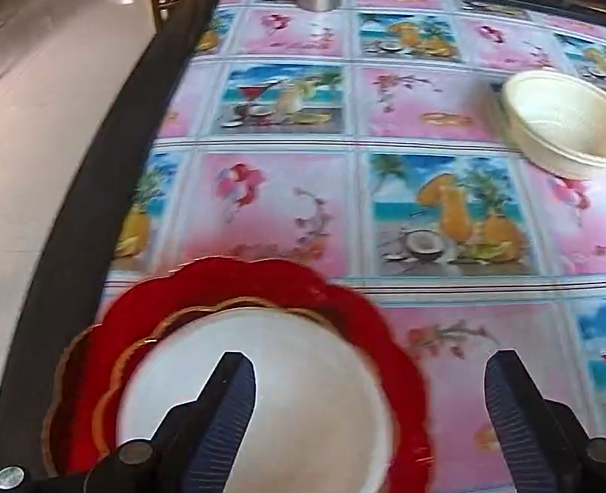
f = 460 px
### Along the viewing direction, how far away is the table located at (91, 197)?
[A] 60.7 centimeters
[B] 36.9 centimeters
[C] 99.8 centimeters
B

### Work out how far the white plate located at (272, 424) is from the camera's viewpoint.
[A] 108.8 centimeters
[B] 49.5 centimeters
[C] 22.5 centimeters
C

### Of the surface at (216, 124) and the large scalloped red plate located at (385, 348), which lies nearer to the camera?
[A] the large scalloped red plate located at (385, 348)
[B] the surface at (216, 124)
A

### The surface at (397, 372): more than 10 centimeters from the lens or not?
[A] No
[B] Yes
B

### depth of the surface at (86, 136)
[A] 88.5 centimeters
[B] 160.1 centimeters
B

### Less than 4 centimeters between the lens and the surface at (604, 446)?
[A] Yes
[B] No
B

